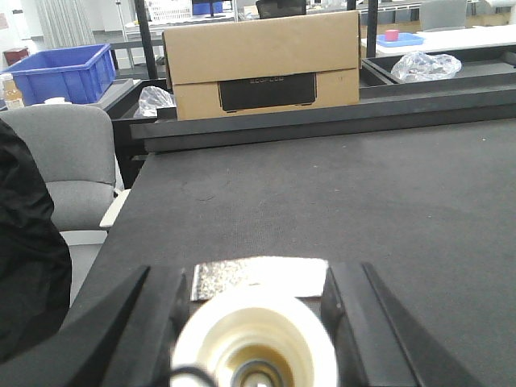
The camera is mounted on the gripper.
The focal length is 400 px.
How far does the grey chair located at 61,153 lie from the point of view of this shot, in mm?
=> 1236
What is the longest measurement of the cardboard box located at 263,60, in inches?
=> 18.3
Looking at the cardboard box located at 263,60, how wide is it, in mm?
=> 218
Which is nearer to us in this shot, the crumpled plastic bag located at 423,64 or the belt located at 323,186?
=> belt
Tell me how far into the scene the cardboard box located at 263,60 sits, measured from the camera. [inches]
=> 37.9
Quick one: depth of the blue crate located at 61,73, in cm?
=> 150.7
